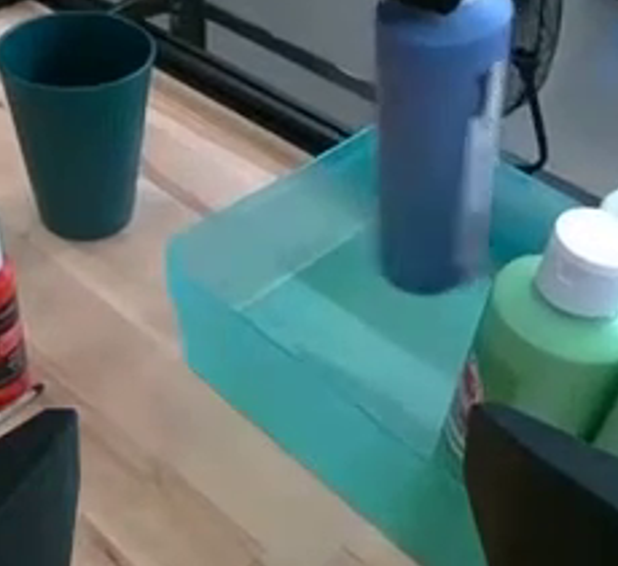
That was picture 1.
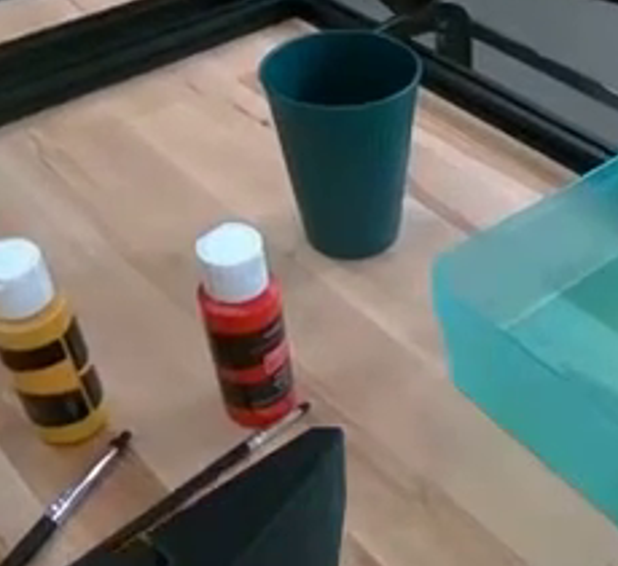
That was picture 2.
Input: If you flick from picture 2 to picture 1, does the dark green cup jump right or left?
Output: left
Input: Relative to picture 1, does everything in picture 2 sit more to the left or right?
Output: right
